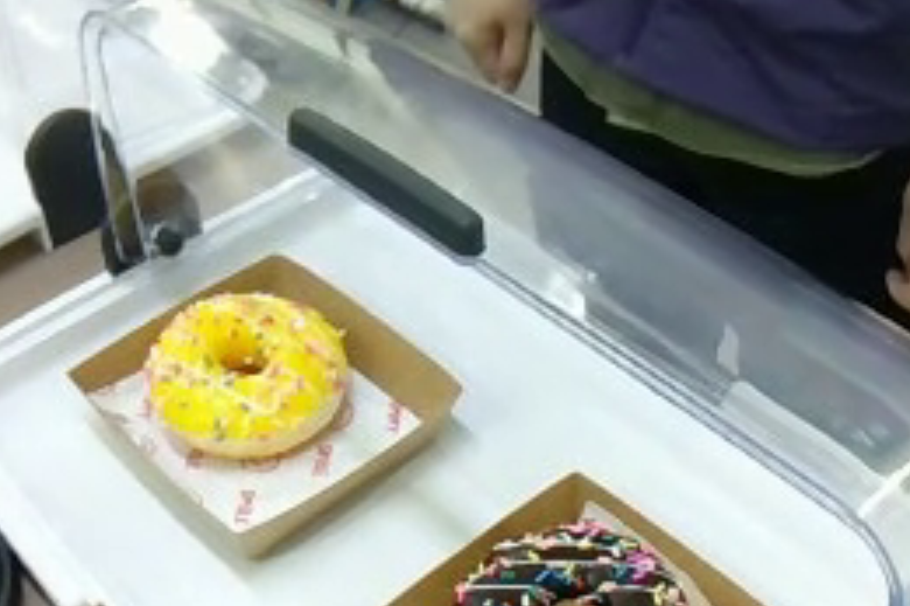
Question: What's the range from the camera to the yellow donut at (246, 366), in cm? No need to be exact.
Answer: 60 centimeters

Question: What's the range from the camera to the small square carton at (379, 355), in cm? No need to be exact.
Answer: 61 centimeters

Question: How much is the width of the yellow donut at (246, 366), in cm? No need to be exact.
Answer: 9 centimeters

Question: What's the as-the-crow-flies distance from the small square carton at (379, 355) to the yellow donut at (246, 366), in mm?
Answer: 64 millimeters

